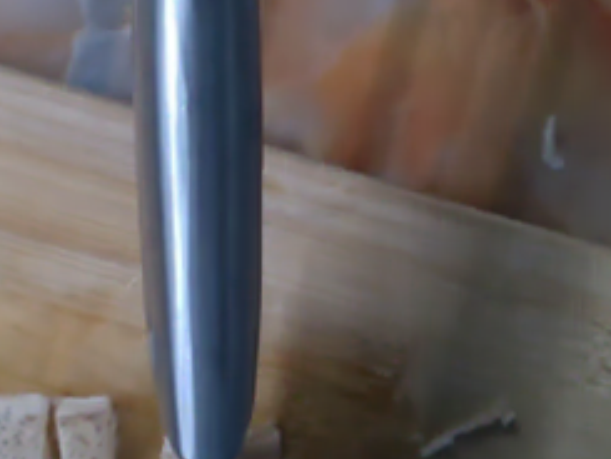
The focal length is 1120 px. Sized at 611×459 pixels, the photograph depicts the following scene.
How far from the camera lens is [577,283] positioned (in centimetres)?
29.9

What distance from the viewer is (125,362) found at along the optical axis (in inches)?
11.69

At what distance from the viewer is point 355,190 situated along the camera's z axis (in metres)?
0.29

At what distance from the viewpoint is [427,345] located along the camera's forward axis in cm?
29.9

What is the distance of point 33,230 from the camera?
0.29 m

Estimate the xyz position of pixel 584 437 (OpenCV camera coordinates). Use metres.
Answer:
(0.073, 0.055, 0.304)

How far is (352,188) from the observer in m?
0.29

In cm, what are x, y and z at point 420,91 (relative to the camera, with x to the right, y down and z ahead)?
(3.1, -3.7, 30.7)

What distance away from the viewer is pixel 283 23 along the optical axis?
304 millimetres

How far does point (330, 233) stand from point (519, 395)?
2.60 inches

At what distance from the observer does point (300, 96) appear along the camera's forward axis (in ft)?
1.00

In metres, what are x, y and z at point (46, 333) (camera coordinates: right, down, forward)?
(-0.069, 0.028, 0.295)

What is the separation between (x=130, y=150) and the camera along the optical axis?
290mm

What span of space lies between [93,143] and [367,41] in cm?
7.9

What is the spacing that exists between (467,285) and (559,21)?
0.247ft

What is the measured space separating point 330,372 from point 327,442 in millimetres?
19

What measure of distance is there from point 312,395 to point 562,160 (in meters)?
0.09
